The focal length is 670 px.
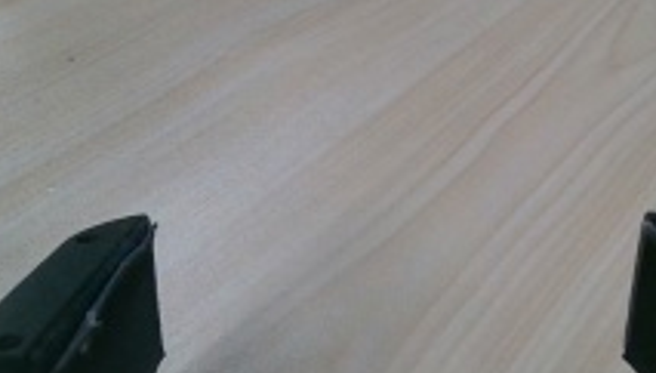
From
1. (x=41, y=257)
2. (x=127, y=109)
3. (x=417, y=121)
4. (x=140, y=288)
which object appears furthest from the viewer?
(x=417, y=121)

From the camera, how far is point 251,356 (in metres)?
0.140

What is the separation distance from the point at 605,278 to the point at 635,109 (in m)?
0.067

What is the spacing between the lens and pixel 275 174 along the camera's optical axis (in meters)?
0.166

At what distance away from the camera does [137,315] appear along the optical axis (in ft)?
0.291

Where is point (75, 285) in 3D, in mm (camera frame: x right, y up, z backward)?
(-29, -11, -77)

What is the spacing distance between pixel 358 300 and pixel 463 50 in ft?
0.305

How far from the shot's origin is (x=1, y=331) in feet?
0.220

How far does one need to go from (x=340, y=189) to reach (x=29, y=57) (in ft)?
0.273

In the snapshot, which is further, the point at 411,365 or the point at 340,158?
the point at 340,158

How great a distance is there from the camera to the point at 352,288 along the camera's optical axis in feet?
0.508

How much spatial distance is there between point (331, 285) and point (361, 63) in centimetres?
7.1

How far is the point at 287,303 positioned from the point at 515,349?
5.5 centimetres

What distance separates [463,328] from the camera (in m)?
0.156

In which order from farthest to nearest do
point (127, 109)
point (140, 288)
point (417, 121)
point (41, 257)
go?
point (417, 121) → point (127, 109) → point (41, 257) → point (140, 288)

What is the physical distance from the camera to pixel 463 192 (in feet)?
0.583

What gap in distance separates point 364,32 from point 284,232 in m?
0.074

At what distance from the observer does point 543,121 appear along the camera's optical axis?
0.656 feet

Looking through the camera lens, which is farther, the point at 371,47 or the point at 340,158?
the point at 371,47

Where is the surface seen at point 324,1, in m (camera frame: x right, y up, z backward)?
(-0.001, 0.055, -0.203)

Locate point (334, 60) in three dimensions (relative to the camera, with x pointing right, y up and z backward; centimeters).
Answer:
(0.2, 3.6, -19.1)

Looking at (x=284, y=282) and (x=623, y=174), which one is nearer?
(x=284, y=282)

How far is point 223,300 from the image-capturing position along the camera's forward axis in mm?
145
